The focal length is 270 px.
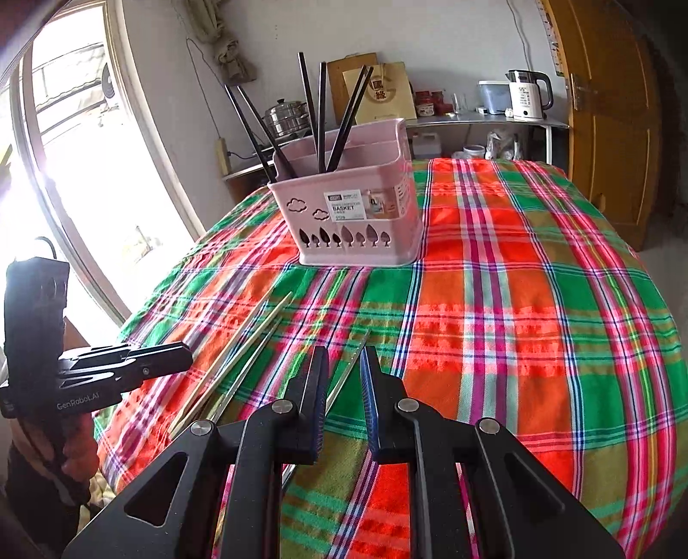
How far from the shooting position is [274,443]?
0.204ft

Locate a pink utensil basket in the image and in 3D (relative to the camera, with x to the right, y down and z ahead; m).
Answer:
(357, 215), at (0.015, -0.072, 0.255)

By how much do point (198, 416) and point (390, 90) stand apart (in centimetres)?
140.1

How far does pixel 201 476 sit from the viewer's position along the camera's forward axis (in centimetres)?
4.8

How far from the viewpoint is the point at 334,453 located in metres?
0.15

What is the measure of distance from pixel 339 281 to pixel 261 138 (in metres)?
1.75

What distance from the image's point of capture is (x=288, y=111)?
1186 millimetres

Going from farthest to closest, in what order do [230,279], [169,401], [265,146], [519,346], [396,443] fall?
[265,146], [230,279], [169,401], [519,346], [396,443]

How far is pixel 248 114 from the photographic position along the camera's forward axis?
1424 mm

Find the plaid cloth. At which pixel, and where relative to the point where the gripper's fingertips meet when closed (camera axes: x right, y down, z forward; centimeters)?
(538,323), offset (15.6, -0.9, 3.9)

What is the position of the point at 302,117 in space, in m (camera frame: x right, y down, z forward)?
(-0.216, -0.936, 1.217)

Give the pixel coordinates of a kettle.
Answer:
(527, 95)

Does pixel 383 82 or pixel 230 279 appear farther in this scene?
pixel 383 82

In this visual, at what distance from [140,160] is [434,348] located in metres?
1.63

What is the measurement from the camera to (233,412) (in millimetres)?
190

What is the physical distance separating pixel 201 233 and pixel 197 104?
31.14 inches

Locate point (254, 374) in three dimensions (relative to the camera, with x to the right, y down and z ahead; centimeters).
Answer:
(-7.7, 7.5, 21.6)

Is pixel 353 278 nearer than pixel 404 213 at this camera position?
No

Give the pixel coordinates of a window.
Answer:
(86,194)

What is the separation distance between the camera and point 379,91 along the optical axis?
3.360 feet

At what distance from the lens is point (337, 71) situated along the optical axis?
3.832 ft
